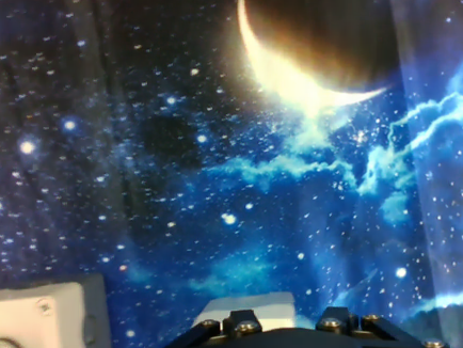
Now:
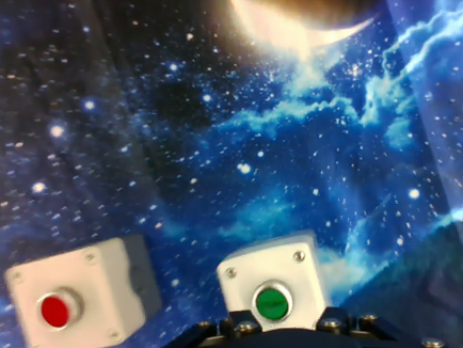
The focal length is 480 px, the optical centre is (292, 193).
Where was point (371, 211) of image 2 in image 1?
[355, 285]
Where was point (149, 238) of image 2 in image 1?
[110, 280]
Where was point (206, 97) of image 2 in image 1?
[201, 138]
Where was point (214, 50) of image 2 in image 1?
[218, 91]
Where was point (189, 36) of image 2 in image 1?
[193, 71]
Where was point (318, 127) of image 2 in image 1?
[314, 188]
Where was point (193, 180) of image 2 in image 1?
[171, 224]
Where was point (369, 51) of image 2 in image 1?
[377, 120]
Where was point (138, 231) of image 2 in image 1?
[99, 270]
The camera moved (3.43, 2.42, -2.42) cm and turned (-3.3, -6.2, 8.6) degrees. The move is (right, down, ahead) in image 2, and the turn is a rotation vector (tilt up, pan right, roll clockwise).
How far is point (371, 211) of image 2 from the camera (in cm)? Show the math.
Same point in image 1: (355, 285)
Lens distortion: small
Corrected for the turn = (355, 285) rotated by (3.3, 6.2, -8.6) degrees = (419, 244)
Disparity in x = 419 - 371 = 48 px
Pixels from centre = 419 - 292 = 127 px
Depth = (focal length · move right - pixels from centre · move ahead) / disparity = (480 · 3.43 - 127 · (-2.42)) / 48 = (1646.4 - (-307.34)) / 48 = 1953.74 / 48 = 40.7 cm
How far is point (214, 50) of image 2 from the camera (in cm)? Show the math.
Same point in image 1: (218, 91)
Lens distortion: small
Corrected for the turn = (218, 91) rotated by (3.3, 6.2, -8.6) degrees = (253, 72)
Disparity in x = 253 - 214 = 39 px
Pixels from centre = 253 - 292 = -39 px
Depth = (focal length · move right - pixels from centre · move ahead) / disparity = (480 · 3.43 - (-39) · (-2.42)) / 39 = (1646.4 - 94.38) / 39 = 1552.02 / 39 = 39.8 cm
